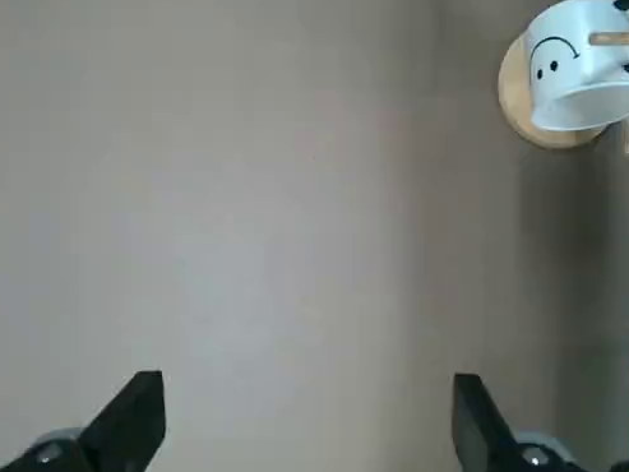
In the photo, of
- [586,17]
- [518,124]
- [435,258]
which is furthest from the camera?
[435,258]

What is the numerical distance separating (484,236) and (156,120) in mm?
428

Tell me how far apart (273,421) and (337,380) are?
3.93 inches

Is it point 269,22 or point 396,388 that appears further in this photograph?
point 396,388

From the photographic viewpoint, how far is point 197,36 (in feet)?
1.934

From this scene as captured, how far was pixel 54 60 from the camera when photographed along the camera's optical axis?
0.599m

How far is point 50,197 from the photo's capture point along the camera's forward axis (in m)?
0.623

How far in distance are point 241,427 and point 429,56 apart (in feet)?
1.725

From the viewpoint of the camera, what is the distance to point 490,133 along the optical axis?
592 mm

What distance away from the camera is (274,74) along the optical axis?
1.944 ft

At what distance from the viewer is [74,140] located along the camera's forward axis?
612 mm

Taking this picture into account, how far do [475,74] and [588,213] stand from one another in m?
0.225

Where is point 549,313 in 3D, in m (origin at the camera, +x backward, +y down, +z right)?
(-0.620, 0.099, 0.300)

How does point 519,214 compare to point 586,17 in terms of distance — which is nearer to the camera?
point 586,17

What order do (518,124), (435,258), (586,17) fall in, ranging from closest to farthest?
(586,17) → (518,124) → (435,258)

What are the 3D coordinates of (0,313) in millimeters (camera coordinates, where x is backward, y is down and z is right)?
(-645, 97, -397)

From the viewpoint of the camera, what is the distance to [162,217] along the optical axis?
621 mm

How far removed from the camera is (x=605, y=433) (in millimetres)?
640

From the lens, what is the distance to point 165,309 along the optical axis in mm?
637

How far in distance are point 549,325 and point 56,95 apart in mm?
677

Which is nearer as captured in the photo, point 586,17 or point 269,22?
point 586,17

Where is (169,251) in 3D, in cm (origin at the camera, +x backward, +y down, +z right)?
(-62.7, 1.9, -18.1)

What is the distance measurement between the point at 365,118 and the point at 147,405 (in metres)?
0.511
